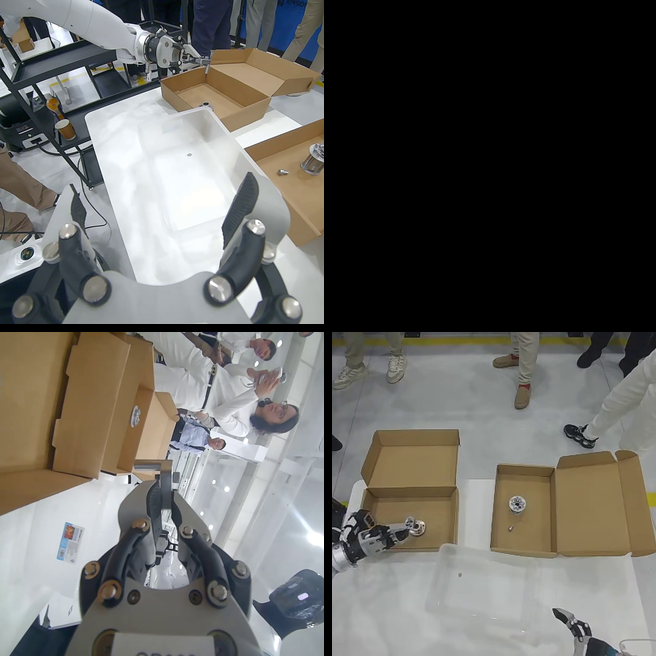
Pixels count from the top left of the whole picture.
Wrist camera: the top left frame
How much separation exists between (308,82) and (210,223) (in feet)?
1.908

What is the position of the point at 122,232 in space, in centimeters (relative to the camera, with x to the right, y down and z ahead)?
(-8.2, 14.9, 35.0)

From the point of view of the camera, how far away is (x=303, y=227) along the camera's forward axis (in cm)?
25.8

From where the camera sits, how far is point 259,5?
1374 mm

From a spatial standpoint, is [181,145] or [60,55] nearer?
[181,145]

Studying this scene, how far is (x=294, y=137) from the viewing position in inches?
16.22

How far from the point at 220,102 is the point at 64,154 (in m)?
0.845

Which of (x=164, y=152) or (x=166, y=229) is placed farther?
(x=164, y=152)

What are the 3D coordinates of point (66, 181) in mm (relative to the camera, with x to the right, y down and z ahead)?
(-745, 157, 1313)

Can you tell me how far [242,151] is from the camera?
347mm

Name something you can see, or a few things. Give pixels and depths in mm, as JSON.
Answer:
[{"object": "blue board", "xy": [292, 2], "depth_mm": 1484}]

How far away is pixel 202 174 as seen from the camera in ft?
1.333

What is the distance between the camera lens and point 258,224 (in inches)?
2.93

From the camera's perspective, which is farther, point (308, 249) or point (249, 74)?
point (249, 74)

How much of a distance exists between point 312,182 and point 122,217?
444mm

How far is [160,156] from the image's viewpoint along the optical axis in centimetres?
46.3

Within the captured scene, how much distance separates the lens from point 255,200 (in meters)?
0.080

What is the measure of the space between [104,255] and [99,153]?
0.706 meters
